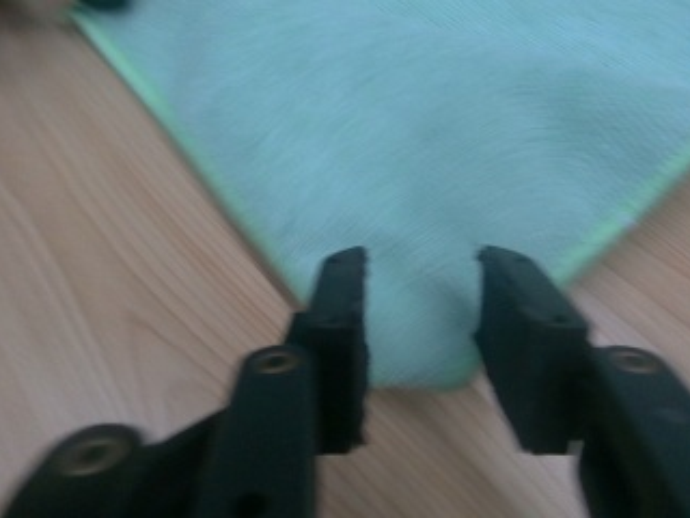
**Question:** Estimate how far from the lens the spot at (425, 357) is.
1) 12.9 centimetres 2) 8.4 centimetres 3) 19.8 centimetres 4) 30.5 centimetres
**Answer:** 1) 12.9 centimetres

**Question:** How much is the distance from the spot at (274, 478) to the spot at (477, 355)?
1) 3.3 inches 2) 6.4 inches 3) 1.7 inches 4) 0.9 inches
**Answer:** 1) 3.3 inches

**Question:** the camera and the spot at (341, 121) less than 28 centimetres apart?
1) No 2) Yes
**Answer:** 2) Yes

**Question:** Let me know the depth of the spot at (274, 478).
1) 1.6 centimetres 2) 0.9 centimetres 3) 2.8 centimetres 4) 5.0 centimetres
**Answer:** 4) 5.0 centimetres

